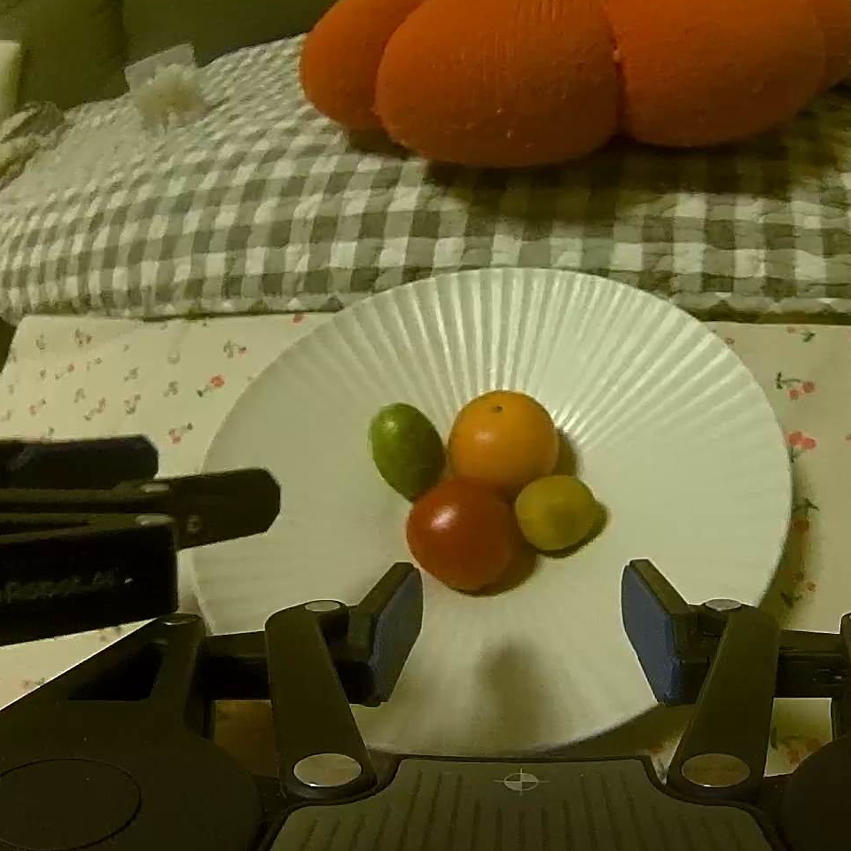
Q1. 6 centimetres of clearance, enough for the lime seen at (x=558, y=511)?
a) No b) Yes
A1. b) Yes

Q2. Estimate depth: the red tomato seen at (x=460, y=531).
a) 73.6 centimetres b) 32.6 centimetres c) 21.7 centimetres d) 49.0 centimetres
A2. c) 21.7 centimetres

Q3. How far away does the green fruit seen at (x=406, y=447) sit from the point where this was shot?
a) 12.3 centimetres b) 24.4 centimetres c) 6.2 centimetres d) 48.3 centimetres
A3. b) 24.4 centimetres

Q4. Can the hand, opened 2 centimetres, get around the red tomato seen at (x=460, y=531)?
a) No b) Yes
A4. a) No

